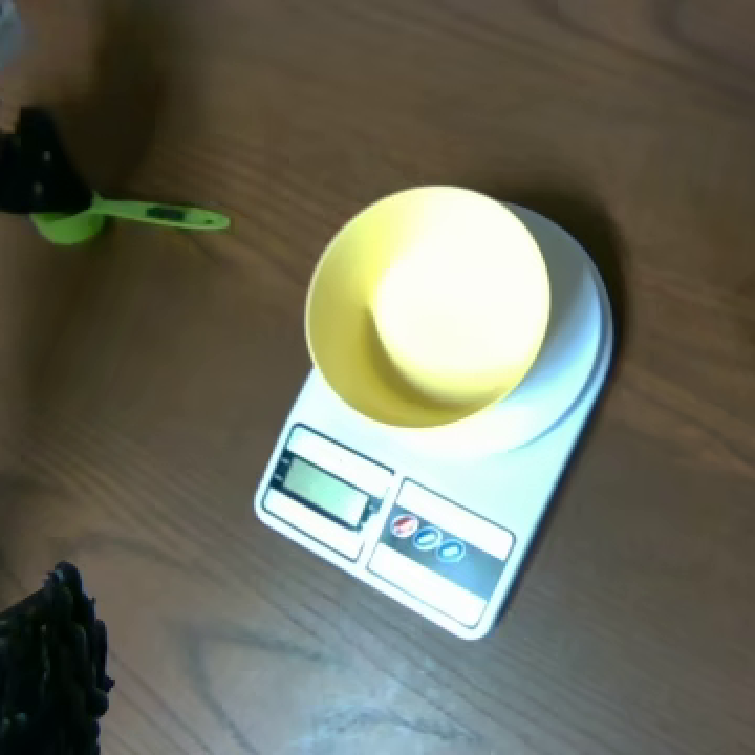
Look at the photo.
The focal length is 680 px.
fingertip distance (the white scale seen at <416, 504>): 272 millimetres
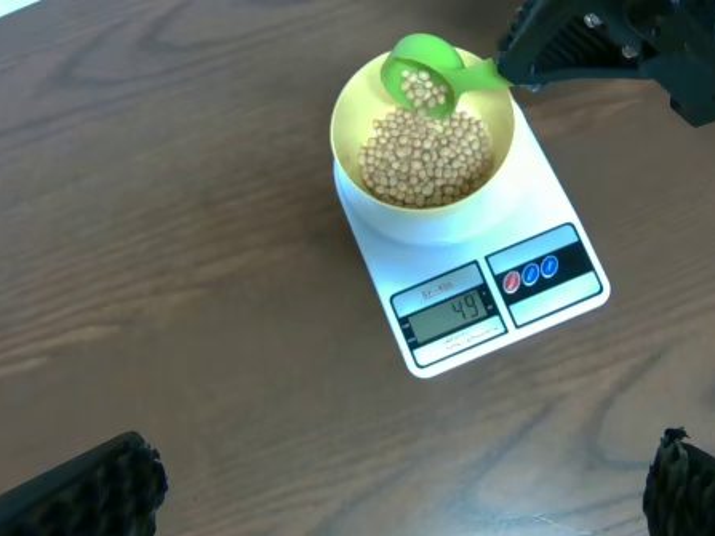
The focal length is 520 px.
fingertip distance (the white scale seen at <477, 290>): 274 millimetres
